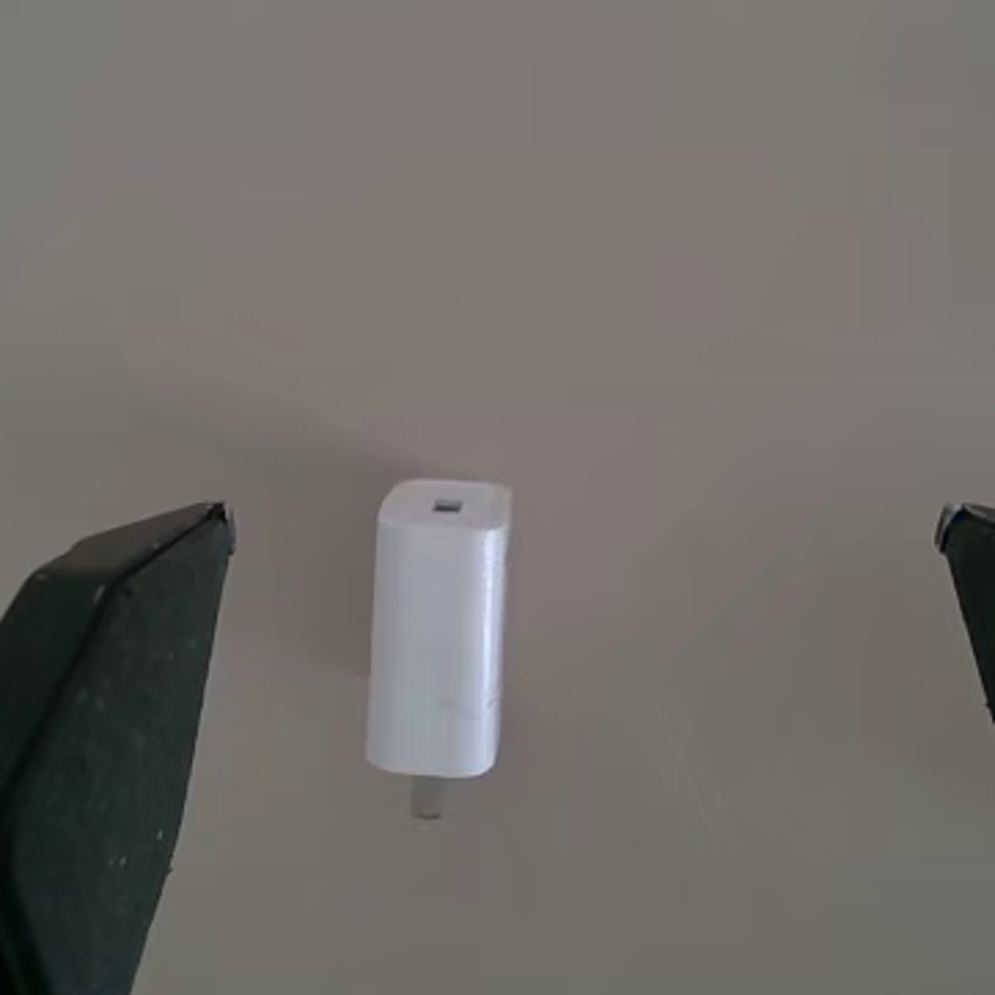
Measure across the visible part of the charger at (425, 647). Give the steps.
Physical span ≈ 2.2 cm
Edge pixels: (372, 645), (501, 652)
Apparent span = √((501 - 372)² + (652 - 645)²) = 129 px
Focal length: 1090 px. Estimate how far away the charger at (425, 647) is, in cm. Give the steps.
Distance = focal length × physical span / apparent span = 1090 × 2.2 / 129 = 18.6 cm
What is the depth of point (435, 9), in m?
0.202
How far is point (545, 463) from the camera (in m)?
0.214
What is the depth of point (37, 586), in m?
0.077
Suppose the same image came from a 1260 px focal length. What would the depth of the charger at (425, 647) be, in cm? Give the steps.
Distance = focal length × physical span / apparent span = 1260 × 2.2 / 129 = 21.5 cm
